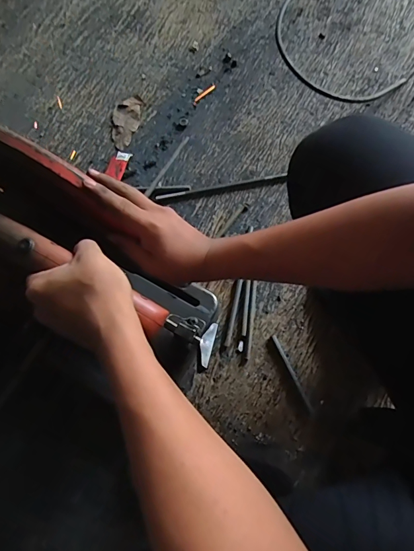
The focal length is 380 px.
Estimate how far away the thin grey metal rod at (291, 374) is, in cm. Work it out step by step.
Opposite edges: (272, 335), (312, 413)
Physical size ≈ 16.4 cm
Apparent size = √((312 − 272)² + (413 − 335)²) = 88 px
Distance = focal length × physical size ÷ apparent size = 380 × 16.4 ÷ 88 = 70.8 cm
